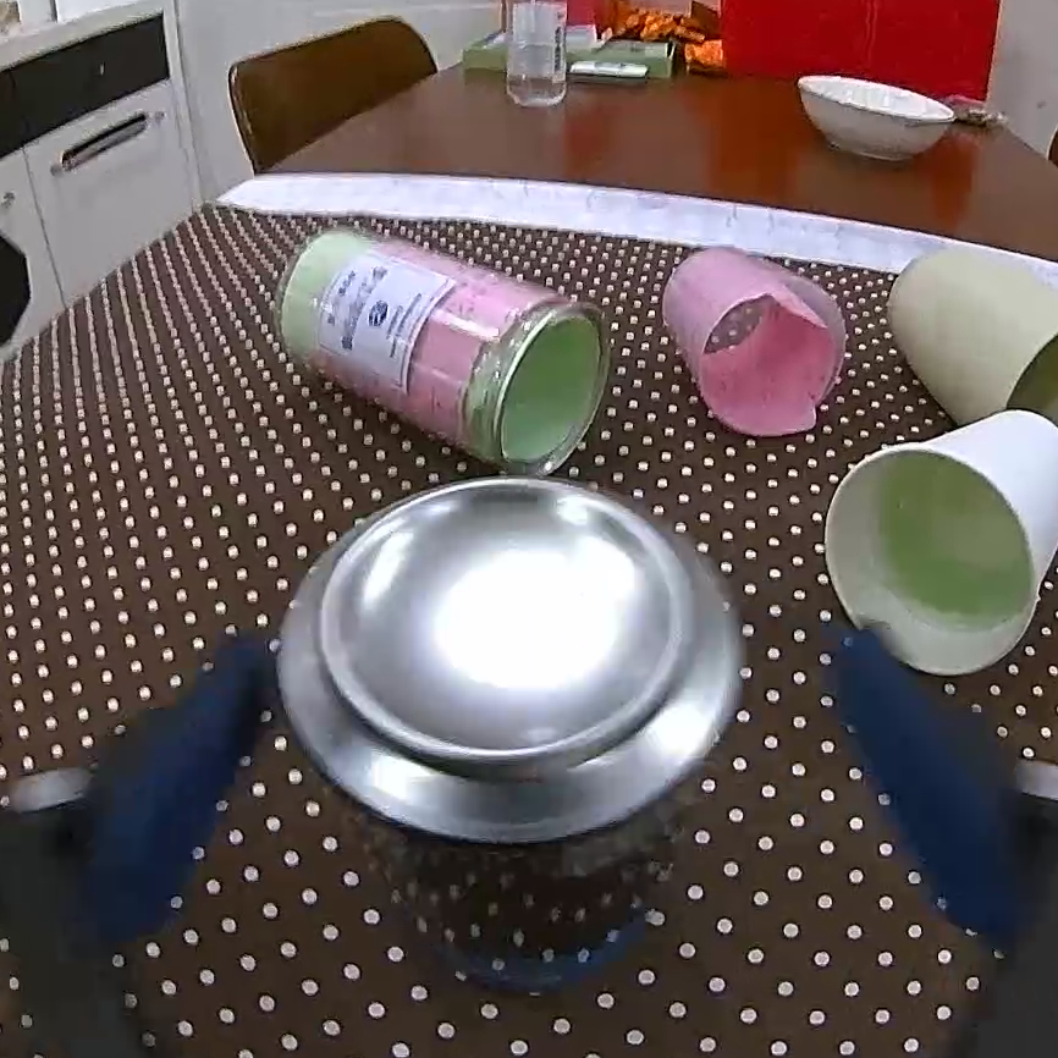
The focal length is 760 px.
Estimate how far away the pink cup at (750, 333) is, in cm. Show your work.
Physical size ≈ 6.6 cm
Edges: (711, 413), (783, 269)
Size in the image = √((783 - 711)² + (413 - 269)²) = 161 px
Depth = focal length × physical size / size in the image = 760 × 6.6 / 161 = 31.2 cm
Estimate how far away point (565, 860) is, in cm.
8.3
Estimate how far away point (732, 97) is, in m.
0.852
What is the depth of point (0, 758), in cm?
17.4
